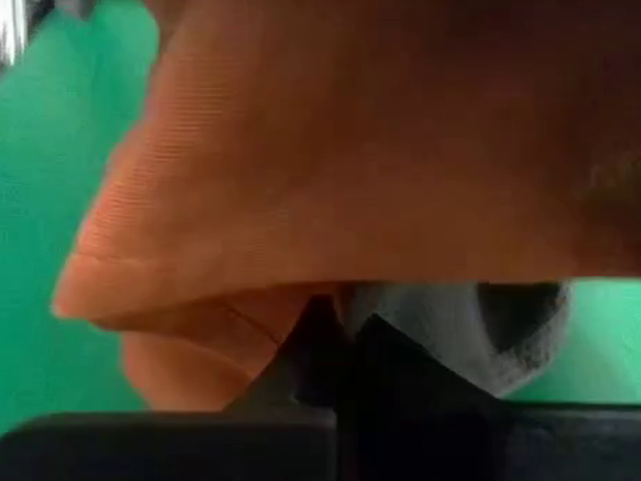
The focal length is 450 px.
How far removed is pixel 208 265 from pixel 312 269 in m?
0.025

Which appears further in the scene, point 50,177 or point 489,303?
point 50,177

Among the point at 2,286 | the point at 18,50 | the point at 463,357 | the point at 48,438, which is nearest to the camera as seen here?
the point at 48,438

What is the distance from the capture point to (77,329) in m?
0.181

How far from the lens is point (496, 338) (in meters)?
0.153

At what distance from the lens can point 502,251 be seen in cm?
10.3

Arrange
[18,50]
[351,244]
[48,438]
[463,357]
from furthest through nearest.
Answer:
1. [18,50]
2. [463,357]
3. [351,244]
4. [48,438]

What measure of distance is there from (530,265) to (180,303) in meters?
0.082

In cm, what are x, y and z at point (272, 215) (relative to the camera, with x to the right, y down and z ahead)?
(-1.1, -0.6, 10.4)

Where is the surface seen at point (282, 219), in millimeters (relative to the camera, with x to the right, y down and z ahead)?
(-9, -5, 104)

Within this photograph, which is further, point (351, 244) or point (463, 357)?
point (463, 357)

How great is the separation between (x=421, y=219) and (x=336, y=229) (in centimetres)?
1.9

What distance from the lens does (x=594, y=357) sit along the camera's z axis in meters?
0.175

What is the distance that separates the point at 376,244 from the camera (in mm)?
103

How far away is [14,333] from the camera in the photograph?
0.180m

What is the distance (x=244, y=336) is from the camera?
4.48 inches

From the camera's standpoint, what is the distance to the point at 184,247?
0.347 feet

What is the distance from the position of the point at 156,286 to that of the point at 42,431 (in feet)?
0.256

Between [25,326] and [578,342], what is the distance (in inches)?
8.81

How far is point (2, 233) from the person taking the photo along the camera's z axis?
0.707 ft

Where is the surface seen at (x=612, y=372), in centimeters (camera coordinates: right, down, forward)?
(10.7, 4.9, 17.2)

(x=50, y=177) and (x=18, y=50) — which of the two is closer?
(x=50, y=177)

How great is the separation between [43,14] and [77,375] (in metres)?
0.366
